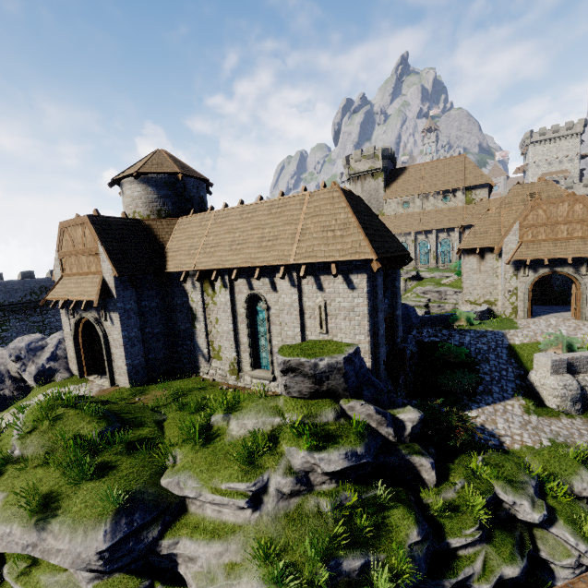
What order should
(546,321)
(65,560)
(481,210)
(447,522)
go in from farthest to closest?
(481,210), (546,321), (447,522), (65,560)

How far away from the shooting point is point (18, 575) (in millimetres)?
8711

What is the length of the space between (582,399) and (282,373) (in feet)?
54.2

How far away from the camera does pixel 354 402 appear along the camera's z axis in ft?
31.0

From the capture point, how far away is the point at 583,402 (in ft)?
50.0

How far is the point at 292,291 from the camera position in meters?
12.9

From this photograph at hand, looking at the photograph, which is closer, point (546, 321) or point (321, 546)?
point (321, 546)

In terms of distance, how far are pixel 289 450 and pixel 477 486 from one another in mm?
6266

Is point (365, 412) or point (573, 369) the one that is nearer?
point (365, 412)

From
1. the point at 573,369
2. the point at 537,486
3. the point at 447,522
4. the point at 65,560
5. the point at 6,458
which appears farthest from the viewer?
the point at 573,369

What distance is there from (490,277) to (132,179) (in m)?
29.7

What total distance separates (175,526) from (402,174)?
54.8 m

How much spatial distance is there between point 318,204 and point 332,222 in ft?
4.69

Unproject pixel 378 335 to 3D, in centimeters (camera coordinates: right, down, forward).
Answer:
(347, 169, 1206)

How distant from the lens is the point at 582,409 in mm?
14964

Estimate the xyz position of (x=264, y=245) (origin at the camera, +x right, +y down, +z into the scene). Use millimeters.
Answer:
(-1364, -2258, 13622)

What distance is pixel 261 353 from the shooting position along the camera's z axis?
14912 mm

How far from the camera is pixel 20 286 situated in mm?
33420

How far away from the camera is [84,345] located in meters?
17.6

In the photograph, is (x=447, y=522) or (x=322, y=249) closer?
(x=447, y=522)

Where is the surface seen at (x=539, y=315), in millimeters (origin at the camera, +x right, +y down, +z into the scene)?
(20193, 1741, 24266)

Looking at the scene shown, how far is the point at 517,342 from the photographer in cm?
1908

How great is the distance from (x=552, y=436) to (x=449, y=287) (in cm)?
2191
